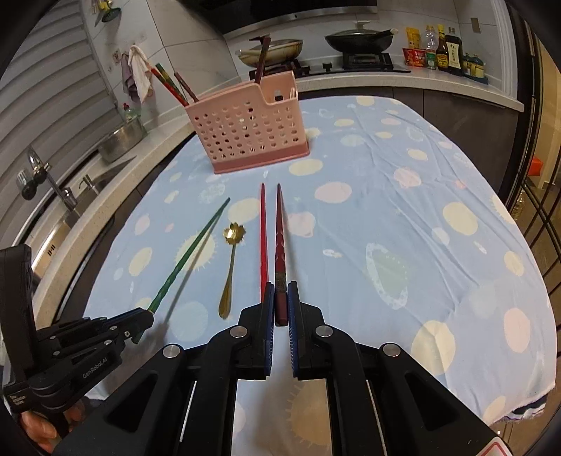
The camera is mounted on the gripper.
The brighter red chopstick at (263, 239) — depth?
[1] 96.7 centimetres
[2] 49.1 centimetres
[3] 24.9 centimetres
[3] 24.9 centimetres

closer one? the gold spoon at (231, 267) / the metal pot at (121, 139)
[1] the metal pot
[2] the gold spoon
[2] the gold spoon

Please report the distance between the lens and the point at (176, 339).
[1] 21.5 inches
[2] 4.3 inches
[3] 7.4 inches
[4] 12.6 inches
[3] 7.4 inches

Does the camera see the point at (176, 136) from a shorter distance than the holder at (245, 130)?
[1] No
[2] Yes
[1] No

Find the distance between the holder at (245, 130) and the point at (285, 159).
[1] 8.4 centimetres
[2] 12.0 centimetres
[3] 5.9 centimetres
[1] 8.4 centimetres

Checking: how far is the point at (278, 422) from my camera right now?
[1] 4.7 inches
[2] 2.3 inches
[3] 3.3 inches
[1] 4.7 inches

